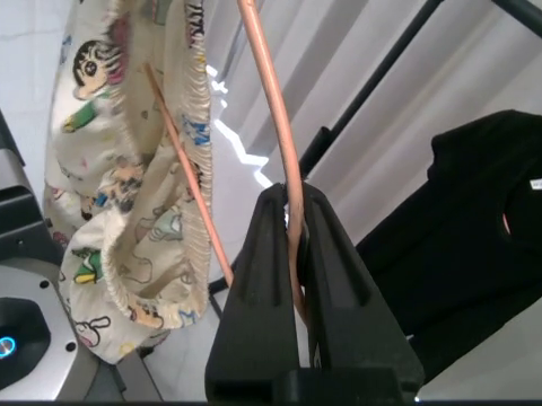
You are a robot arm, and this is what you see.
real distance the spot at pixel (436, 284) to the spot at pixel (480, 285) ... 7 cm.
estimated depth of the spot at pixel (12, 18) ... 162 cm.
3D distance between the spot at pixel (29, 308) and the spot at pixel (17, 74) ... 156 cm.
